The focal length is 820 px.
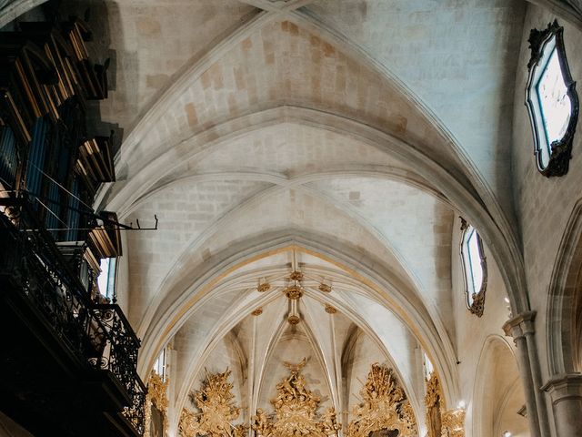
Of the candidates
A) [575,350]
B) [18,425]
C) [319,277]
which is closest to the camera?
[18,425]

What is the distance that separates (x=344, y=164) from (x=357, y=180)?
48.8 inches

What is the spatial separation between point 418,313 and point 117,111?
1000 cm

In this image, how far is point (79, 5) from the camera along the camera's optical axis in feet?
46.9

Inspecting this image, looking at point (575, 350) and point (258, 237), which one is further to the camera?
point (258, 237)

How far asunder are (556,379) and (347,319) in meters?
15.4

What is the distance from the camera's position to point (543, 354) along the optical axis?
14.2 meters

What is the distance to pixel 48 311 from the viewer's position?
8953 mm

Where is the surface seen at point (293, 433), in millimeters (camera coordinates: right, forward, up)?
(77, 27953, -7291)

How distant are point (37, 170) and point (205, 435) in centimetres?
1803

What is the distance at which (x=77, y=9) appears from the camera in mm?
14305

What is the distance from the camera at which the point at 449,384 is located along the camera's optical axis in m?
20.9

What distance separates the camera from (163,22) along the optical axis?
49.0 ft

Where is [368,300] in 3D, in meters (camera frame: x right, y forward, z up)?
(2.40, 25.48, -2.54)

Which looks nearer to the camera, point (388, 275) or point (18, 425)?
point (18, 425)

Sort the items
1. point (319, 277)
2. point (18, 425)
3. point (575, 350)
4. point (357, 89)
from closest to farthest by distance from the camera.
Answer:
point (18, 425) → point (575, 350) → point (357, 89) → point (319, 277)

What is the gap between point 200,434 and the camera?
27.6 metres

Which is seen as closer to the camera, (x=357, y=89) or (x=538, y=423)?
(x=538, y=423)

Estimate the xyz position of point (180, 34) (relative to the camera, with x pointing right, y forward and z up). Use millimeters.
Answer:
(-2036, 15195, 3393)

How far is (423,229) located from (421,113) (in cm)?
565

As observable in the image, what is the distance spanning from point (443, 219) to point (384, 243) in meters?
1.61

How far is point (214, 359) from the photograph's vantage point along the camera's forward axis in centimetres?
2870

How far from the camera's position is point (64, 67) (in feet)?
40.1
